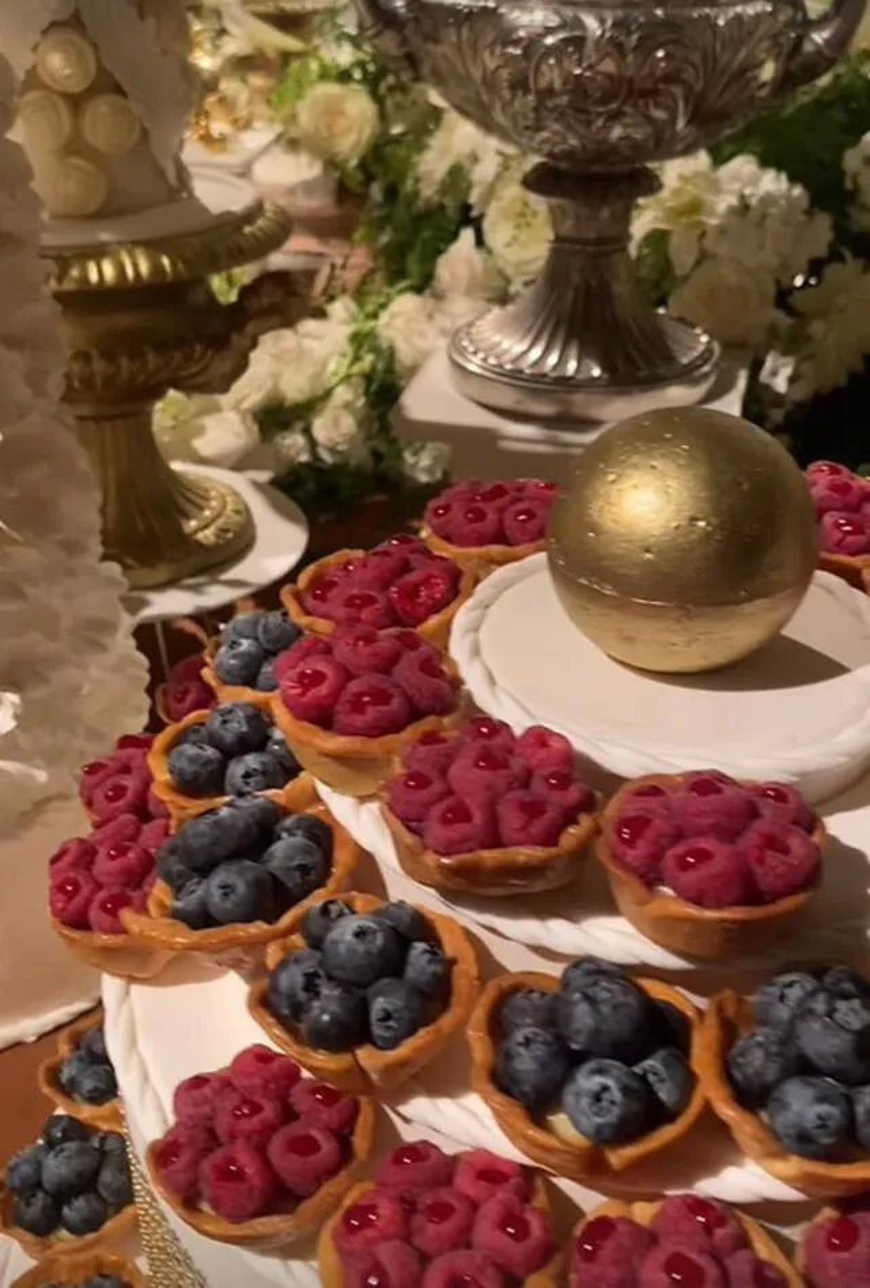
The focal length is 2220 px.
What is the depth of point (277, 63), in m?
1.32
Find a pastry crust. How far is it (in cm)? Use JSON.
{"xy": [252, 932], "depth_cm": 64.5}
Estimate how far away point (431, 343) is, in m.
1.23
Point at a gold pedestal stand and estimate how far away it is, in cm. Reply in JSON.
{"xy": [155, 355], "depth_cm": 95.8}
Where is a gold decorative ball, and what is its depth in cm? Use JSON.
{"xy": [683, 541], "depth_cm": 64.5}
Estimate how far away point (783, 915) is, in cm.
60.2
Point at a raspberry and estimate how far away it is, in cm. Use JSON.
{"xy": [699, 1224], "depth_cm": 58.0}
